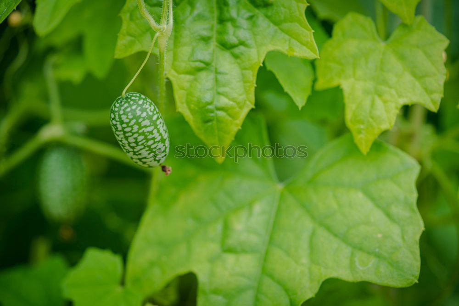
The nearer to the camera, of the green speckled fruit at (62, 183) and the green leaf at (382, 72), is the green leaf.
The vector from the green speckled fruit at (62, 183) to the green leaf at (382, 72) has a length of 13 centimeters.
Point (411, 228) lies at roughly 19 centimeters from the camera.
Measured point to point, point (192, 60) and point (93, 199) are 16 centimeters apart.
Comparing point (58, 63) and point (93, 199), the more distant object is point (93, 199).
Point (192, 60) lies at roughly 19 centimeters from the camera.
